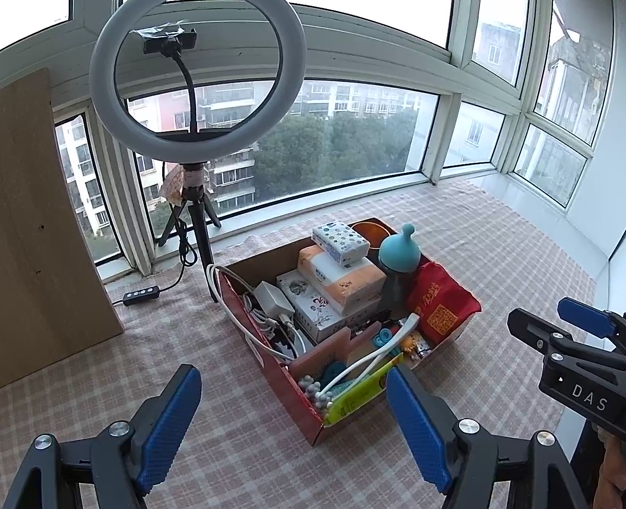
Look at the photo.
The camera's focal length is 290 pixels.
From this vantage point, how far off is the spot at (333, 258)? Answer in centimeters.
42.0 centimeters
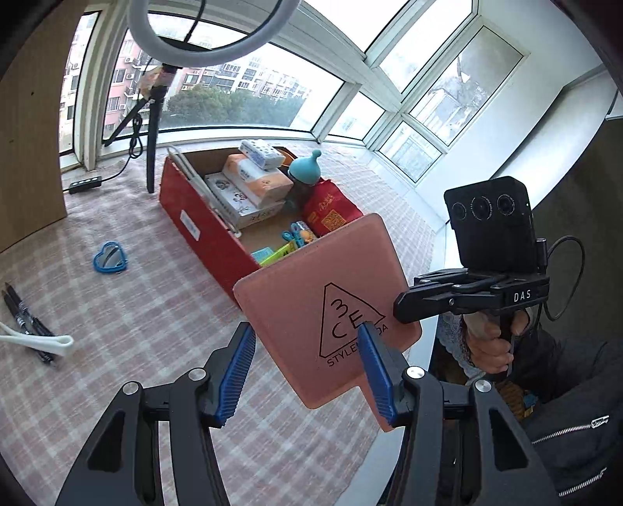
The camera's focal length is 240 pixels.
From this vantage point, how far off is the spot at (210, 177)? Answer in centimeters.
39.2 centimeters
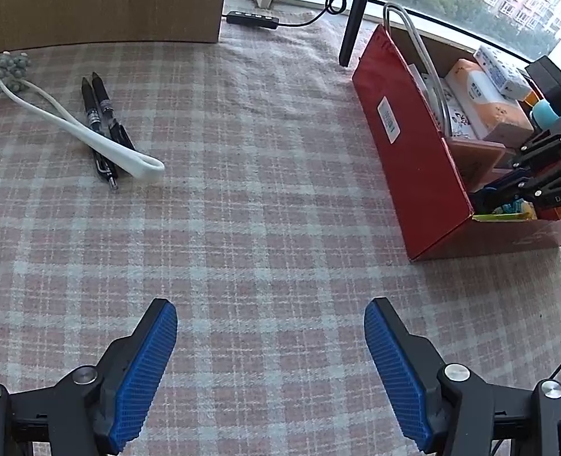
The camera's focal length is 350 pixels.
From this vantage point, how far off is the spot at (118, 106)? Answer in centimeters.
30.6 centimeters
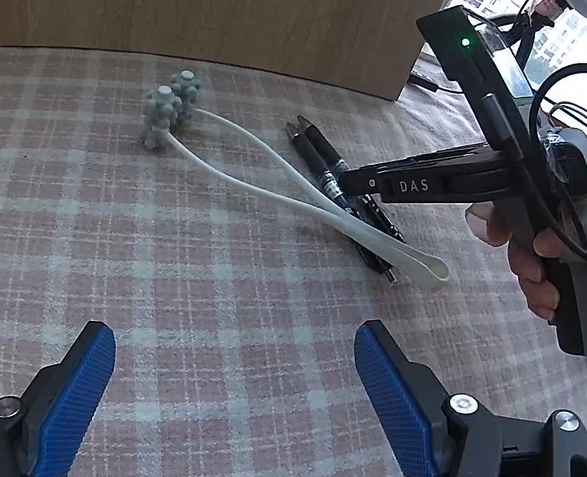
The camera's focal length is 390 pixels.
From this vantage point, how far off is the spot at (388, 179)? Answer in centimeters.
20.0 centimeters
